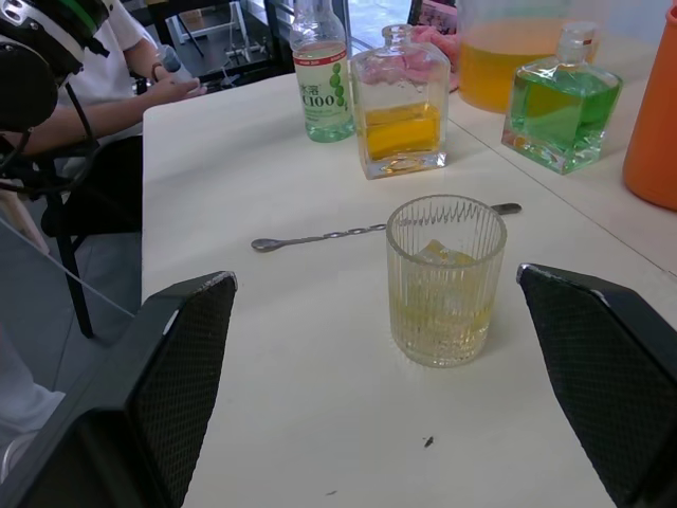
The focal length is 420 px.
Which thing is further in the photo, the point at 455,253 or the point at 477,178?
the point at 477,178

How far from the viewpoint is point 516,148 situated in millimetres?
464

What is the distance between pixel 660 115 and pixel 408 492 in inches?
13.56

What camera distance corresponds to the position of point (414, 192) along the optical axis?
0.431 m

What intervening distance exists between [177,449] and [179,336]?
0.018 metres

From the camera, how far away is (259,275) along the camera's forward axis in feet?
1.174

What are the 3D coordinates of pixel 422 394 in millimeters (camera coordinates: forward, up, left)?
(265, -91, -54)

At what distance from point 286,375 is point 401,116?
0.278 m

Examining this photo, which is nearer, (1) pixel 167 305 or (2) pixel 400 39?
(1) pixel 167 305

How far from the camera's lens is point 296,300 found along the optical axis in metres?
0.334

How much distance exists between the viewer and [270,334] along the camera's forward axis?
0.310m

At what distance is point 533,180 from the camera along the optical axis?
42.6cm

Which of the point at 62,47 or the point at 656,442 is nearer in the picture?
the point at 656,442

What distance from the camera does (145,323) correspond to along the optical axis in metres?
0.067

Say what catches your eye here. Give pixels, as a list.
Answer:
- person (94, 74)
- glass (445, 280)

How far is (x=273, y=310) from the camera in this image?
32.8 cm

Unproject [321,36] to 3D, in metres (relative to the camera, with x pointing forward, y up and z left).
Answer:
(0.455, 0.237, 0.018)
